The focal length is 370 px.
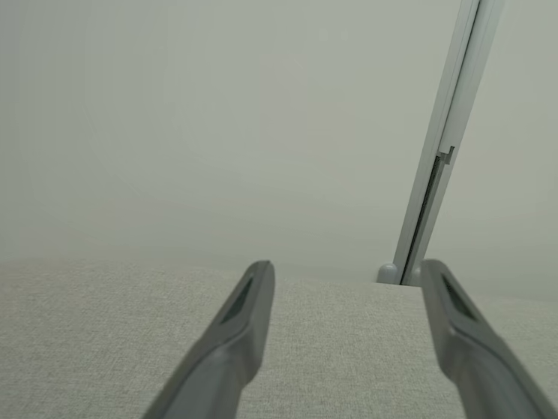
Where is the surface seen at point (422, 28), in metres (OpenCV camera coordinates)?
(0.230, -0.293, 0.581)

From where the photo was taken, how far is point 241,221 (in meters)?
0.706

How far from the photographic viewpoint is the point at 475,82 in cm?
59.7

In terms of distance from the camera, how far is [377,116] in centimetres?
63.0

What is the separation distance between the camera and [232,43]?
61.1 cm

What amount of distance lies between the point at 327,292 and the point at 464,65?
47.6 cm

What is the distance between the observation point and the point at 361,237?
2.310 feet

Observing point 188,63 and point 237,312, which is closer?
point 237,312

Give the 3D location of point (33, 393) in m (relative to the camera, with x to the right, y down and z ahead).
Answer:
(-0.149, 0.113, 0.241)

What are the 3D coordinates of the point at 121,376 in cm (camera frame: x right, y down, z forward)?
(-10.3, 11.1, 25.5)

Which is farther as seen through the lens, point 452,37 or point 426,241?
point 426,241

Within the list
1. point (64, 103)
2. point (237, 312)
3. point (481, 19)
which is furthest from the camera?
point (64, 103)

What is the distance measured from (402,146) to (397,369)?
18.29 inches

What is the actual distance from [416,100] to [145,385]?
0.576 metres

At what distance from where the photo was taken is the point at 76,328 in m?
0.305

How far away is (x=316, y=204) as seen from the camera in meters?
0.686

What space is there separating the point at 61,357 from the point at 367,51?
566 mm

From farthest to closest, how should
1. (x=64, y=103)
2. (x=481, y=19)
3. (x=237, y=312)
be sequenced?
(x=64, y=103) > (x=481, y=19) > (x=237, y=312)

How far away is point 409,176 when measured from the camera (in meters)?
0.660

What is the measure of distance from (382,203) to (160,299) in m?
0.455

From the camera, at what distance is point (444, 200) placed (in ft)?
2.184

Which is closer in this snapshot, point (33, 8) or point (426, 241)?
point (33, 8)

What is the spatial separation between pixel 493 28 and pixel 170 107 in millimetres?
542
